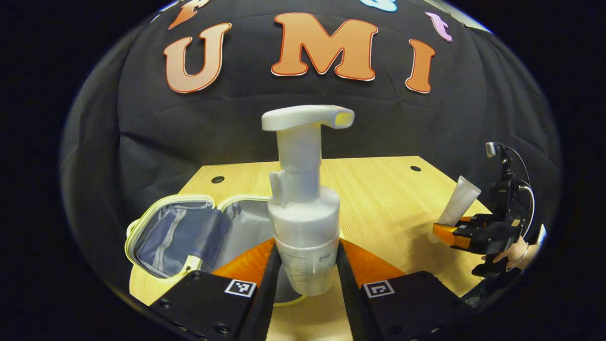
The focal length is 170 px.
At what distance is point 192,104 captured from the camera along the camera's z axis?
0.507 metres

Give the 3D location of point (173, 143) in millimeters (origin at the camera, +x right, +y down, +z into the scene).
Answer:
(-584, -137, 585)

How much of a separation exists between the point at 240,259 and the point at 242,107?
22.07 inches

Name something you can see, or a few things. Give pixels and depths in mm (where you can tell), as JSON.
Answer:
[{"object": "pump bottle", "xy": [304, 226], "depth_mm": 89}, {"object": "bench", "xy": [389, 200]}, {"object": "tube", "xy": [459, 203]}]

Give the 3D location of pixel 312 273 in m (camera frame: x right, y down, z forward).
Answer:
(0.007, 0.091, 0.108)

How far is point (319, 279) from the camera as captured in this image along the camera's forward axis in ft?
0.374

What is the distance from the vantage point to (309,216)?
3.52 inches

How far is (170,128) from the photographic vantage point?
539 mm

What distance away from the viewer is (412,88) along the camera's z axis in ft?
1.742

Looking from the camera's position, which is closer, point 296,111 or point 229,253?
point 296,111

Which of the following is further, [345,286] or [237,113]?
[237,113]

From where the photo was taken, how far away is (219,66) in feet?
1.356

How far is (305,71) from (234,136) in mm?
380

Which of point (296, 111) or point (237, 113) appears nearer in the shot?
point (296, 111)

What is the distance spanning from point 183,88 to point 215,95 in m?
0.154

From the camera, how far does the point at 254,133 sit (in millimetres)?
604

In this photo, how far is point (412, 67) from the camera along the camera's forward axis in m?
0.467

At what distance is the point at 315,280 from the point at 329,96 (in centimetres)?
60.1
